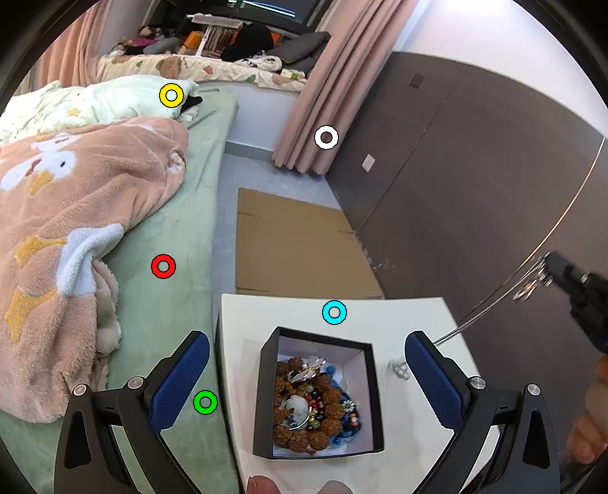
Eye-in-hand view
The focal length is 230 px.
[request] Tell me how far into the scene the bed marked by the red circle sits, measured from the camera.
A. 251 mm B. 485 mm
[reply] A.
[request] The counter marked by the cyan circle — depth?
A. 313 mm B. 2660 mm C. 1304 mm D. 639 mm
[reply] A.
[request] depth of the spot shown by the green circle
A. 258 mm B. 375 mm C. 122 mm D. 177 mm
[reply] D.
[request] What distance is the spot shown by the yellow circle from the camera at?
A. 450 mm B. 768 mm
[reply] A.
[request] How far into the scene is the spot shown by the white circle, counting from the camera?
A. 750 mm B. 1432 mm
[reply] B.
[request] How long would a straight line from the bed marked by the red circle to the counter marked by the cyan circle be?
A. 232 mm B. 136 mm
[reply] A.
